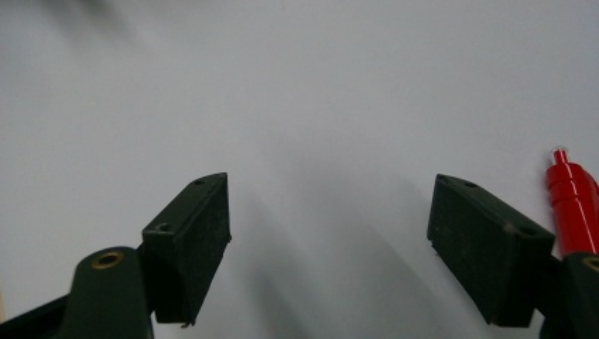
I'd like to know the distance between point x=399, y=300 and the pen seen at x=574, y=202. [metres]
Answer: Around 0.076 m.
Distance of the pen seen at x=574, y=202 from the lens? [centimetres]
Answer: The depth is 11.4 cm.
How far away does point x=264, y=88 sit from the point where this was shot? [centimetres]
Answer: 17.3 cm or so.
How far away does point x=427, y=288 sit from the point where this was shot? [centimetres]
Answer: 10.9 cm.
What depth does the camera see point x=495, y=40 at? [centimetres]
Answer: Point x=495, y=40 sits about 18.1 cm away.
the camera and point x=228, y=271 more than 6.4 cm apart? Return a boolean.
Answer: true
